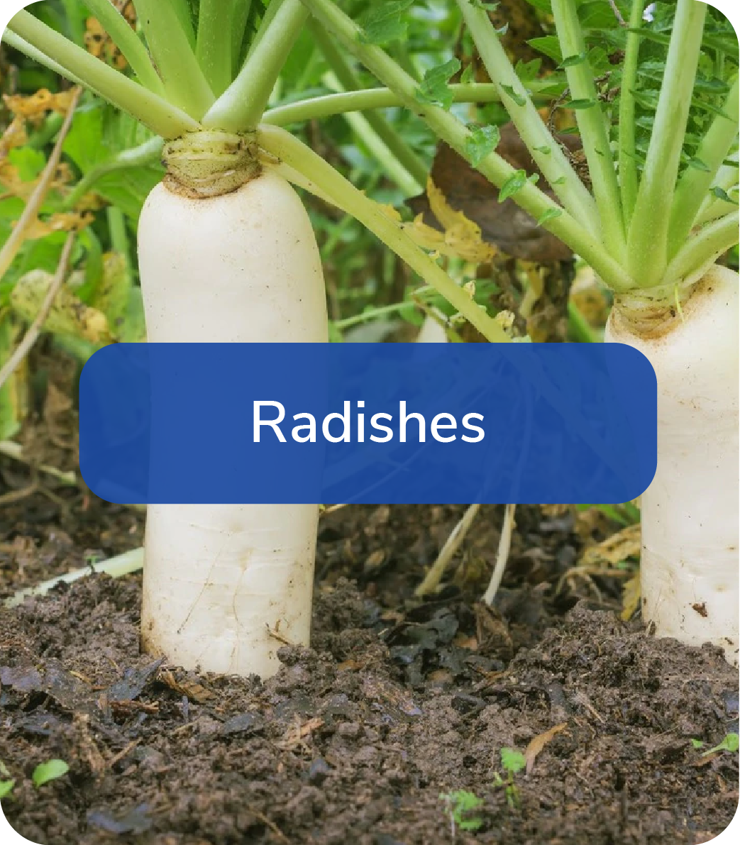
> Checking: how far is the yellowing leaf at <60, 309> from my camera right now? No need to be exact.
It's 79 cm away.
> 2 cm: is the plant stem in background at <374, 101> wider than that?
no
